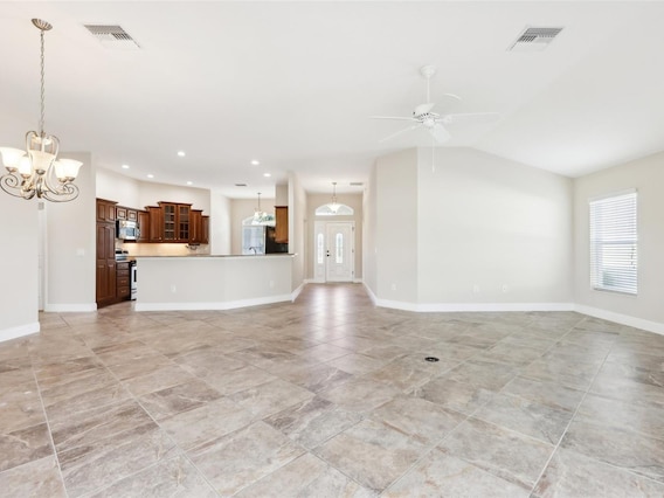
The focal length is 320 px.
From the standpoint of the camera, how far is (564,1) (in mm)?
2255

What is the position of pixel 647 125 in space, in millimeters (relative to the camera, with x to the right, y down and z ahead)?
(3829, -1498, 3667)

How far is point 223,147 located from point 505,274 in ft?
18.5

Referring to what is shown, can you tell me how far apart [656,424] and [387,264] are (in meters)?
4.37

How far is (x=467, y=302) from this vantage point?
18.7 ft

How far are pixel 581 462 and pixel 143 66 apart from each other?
4.69 metres

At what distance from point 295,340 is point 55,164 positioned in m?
3.05

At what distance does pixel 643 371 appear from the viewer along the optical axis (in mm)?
2945

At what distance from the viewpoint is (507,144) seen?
5128 millimetres

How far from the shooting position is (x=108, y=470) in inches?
68.4

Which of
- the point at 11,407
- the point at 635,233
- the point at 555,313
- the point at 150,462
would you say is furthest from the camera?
the point at 555,313

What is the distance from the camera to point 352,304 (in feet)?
21.7

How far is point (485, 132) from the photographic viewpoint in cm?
494

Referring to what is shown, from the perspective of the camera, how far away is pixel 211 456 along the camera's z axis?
5.99 ft

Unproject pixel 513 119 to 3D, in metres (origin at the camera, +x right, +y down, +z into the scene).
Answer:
(2.56, -1.81, 4.33)

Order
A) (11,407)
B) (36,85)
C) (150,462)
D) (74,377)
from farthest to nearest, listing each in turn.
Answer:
(36,85), (74,377), (11,407), (150,462)

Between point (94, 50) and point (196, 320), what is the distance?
3.72 m

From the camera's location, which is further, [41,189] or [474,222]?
[474,222]

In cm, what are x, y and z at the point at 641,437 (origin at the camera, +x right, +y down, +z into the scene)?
(195, 119, 190)

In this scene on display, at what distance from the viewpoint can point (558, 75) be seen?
322 centimetres

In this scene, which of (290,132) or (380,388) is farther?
(290,132)

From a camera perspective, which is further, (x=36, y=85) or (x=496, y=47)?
(x=36, y=85)

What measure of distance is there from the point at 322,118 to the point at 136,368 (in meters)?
3.71
